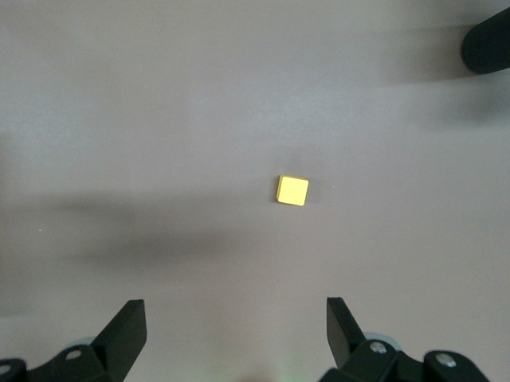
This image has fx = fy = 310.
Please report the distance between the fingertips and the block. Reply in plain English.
The distance from the fingertips to the block is 440mm.

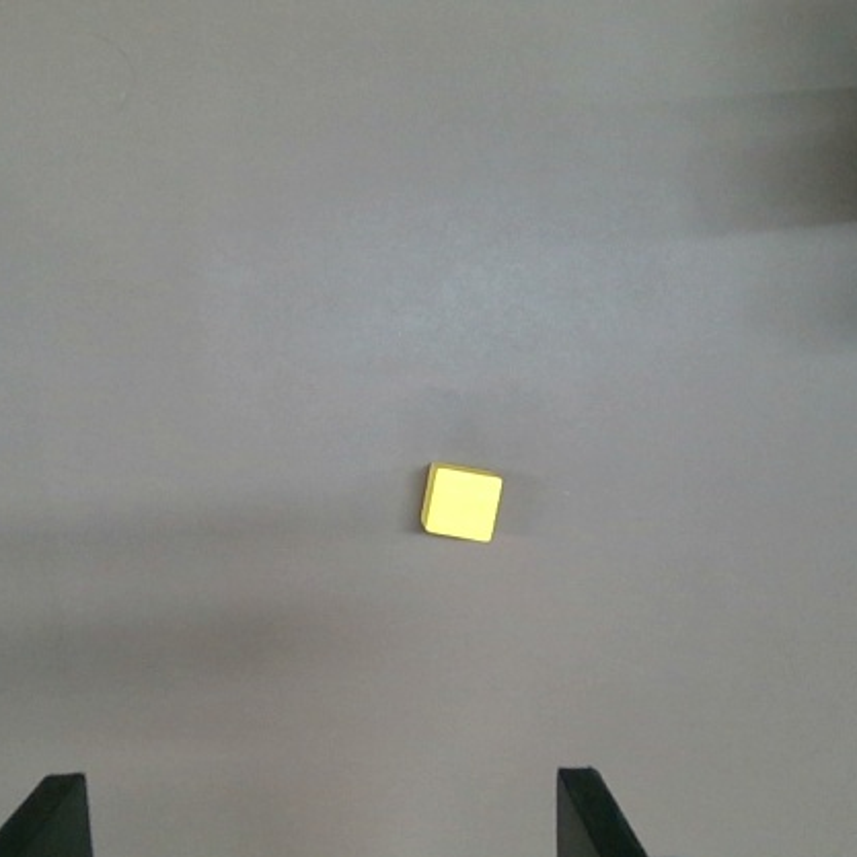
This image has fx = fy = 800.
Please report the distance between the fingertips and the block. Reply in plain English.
The distance from the fingertips to the block is 445mm.

